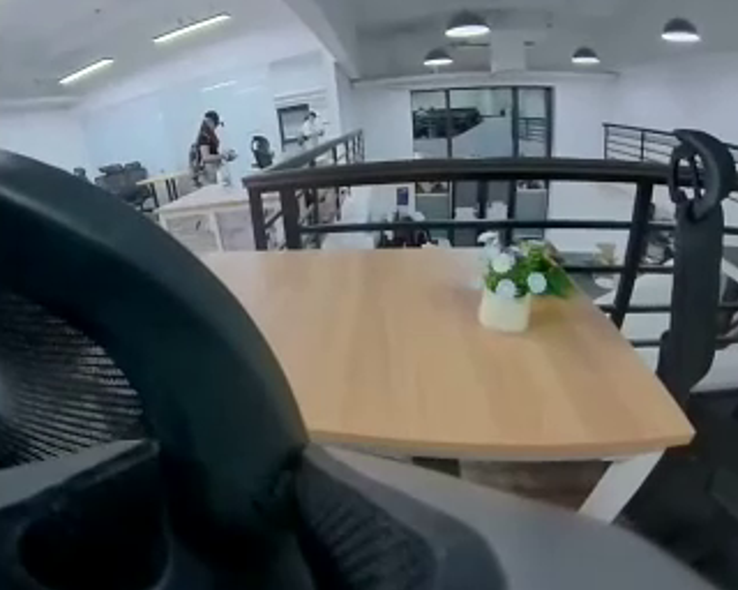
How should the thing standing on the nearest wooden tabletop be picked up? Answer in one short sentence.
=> Grip the pale pot gently around its sides and keep it upright, without squeezing the flowers or leaves.
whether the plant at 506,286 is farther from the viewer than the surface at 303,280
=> Nope
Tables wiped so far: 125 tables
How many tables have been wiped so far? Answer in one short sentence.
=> So far, 125 tables have been wiped.
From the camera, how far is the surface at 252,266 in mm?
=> 1121
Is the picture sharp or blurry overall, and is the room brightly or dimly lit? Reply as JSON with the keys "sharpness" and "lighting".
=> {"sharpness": "somewhat blurry", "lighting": "bright"}
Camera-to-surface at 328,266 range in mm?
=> 1102
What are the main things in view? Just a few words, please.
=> Wooden table, potted flowers, black railing, ceiling lamps, people in the background
